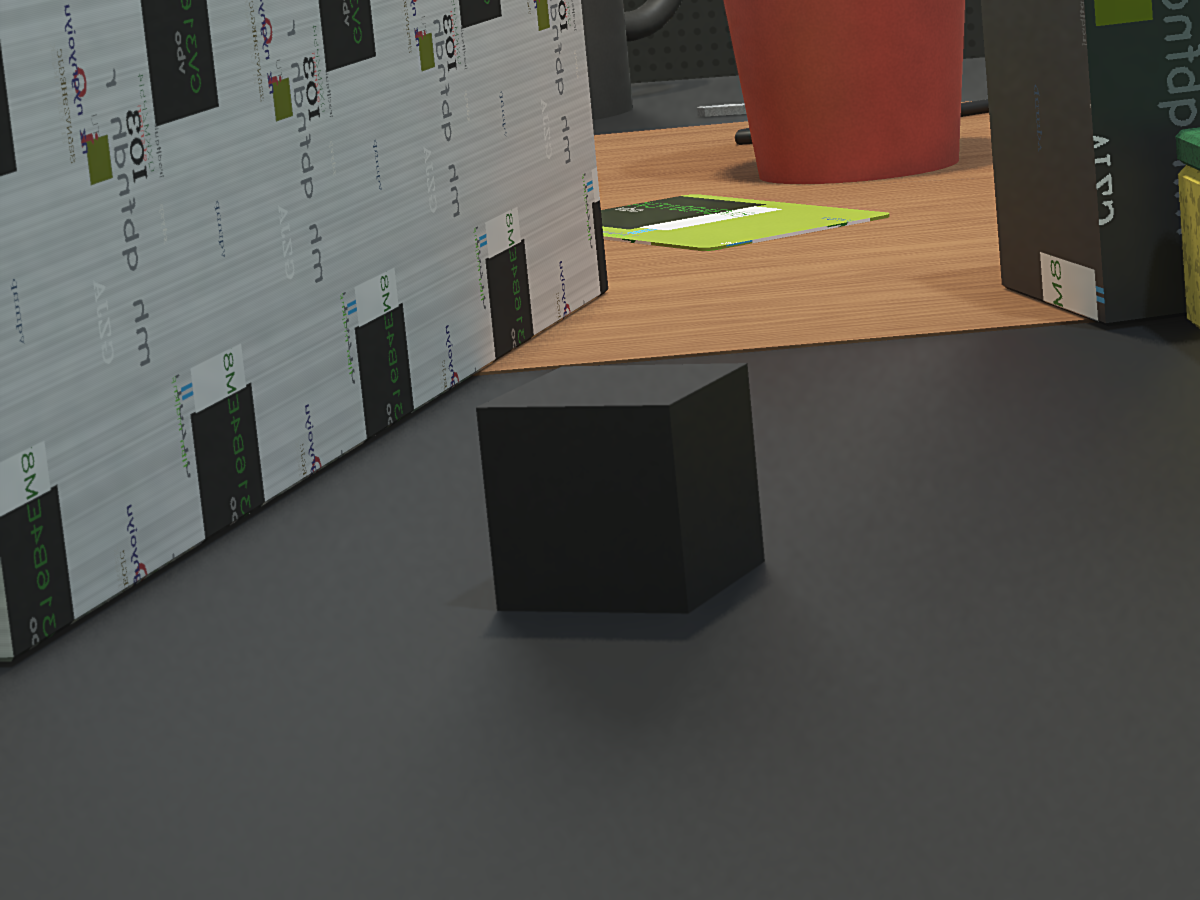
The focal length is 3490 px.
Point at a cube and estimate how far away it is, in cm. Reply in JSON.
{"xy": [621, 488], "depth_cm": 47.0}
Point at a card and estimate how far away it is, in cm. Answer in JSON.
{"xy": [721, 221], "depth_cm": 84.1}
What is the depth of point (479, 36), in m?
0.675
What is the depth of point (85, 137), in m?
0.504
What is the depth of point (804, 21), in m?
0.886
